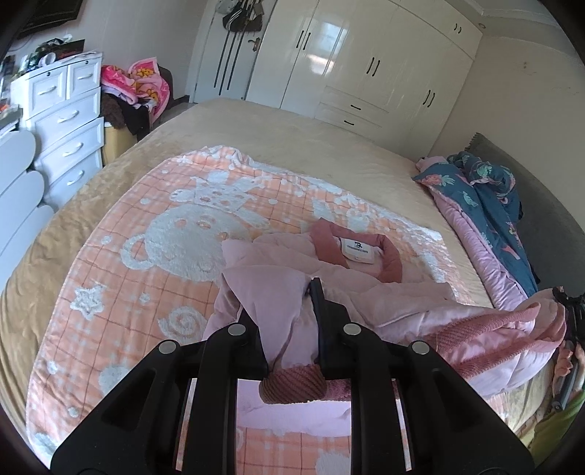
4ft — is the surface at (210,199) closer than that to the camera?
=> Yes
which one is more distant the surface at (449,87) or the surface at (313,359)
=> The surface at (449,87)
In three-dimensional space, how far apart are the surface at (306,113) and the surface at (237,86)?
=> About 3.5ft
